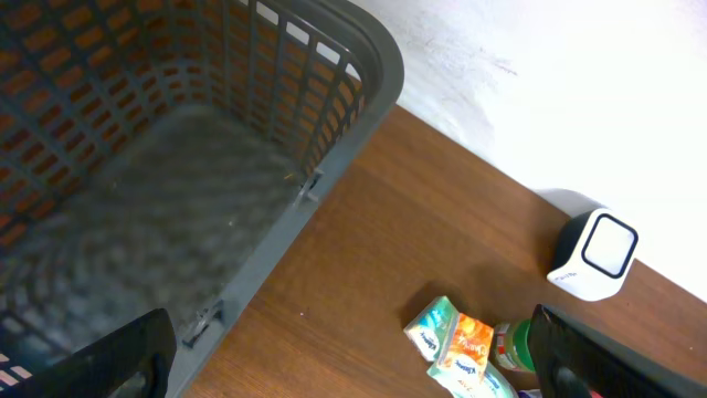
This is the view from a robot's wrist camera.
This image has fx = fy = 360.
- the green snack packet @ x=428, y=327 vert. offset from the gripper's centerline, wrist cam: down by 28.9 cm
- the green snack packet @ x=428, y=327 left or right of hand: right
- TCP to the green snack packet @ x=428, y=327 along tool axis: 28.2 cm
